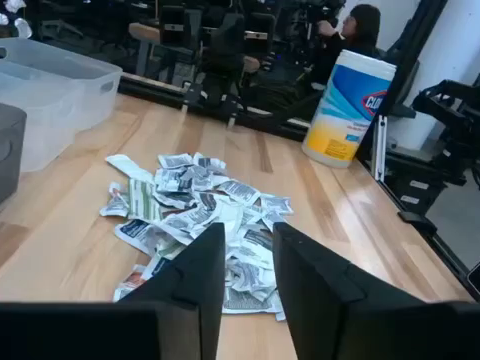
How much approach distance remains between the fingertips and the white packet seen at (x=117, y=160)?
=> approximately 33.8 cm
What direction, left or right, puts the gripper in line with the white packet seen at (x=117, y=160)?
=> left
